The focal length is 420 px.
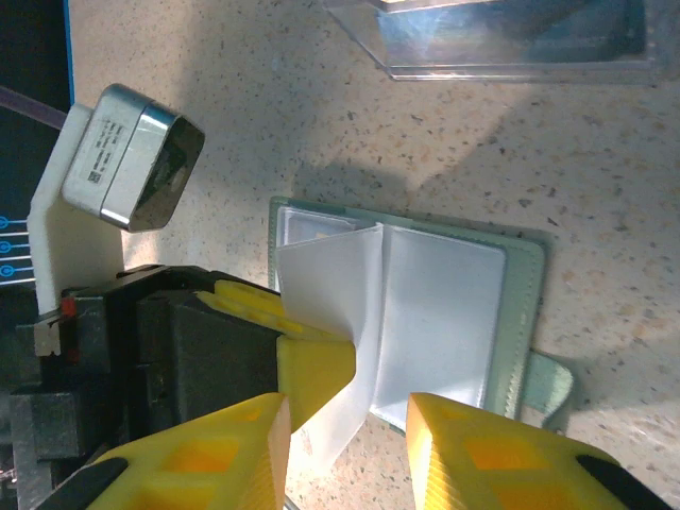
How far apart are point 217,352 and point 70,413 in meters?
0.041

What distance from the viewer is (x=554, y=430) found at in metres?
0.151

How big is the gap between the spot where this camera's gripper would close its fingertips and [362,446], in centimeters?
15.1

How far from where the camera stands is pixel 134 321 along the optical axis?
5.31 inches

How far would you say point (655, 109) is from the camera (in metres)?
0.121

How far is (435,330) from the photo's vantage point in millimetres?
176

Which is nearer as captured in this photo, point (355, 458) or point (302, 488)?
point (355, 458)

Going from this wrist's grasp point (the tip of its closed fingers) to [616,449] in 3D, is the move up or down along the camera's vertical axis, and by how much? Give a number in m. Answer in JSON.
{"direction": "down", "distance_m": 0.029}

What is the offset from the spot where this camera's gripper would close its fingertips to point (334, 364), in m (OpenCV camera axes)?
(-0.004, 0.003, 0.056)

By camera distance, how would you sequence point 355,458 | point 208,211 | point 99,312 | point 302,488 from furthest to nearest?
point 208,211
point 302,488
point 355,458
point 99,312

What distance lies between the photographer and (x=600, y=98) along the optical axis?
0.130m

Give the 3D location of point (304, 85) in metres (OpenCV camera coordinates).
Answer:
(-0.020, -0.095, 0.228)

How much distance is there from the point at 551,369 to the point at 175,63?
34.2 centimetres

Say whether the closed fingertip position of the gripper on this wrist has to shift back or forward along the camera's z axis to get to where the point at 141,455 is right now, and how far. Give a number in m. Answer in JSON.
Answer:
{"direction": "back", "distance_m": 0.029}

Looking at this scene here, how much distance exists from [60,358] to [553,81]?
7.01 inches

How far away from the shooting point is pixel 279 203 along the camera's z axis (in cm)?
24.1

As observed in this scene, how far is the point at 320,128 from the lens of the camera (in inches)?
8.76

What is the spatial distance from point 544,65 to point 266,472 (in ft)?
0.475

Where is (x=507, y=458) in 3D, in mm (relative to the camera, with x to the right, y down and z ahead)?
(28, 34, 70)

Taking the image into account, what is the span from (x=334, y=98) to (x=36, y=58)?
21.62 inches

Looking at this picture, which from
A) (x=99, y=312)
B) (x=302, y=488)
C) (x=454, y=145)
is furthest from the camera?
(x=302, y=488)

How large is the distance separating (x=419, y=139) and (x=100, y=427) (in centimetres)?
15.6

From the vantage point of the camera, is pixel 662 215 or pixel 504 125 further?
pixel 504 125

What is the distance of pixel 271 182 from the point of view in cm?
25.9

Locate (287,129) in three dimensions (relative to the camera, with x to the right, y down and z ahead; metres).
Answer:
(-0.031, -0.076, 0.242)

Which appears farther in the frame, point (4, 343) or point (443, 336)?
point (443, 336)

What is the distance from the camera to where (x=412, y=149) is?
183 millimetres
